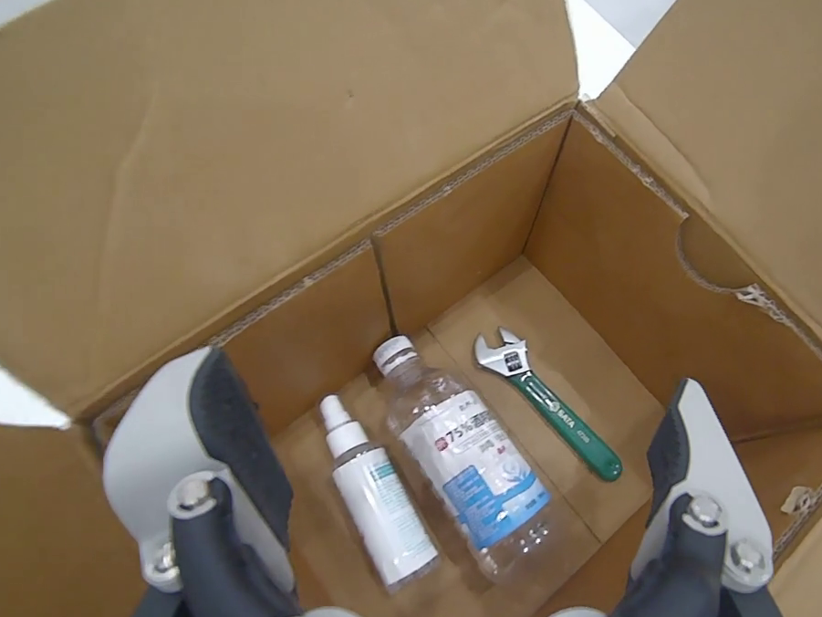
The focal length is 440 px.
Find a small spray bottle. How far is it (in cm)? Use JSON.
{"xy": [400, 547], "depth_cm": 27.2}
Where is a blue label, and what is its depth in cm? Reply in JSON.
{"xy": [489, 517], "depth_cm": 26.2}
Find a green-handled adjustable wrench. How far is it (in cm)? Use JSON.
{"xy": [509, 359], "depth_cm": 34.8}
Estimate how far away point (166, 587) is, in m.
0.074
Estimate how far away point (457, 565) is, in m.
0.310
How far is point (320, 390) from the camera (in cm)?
31.3
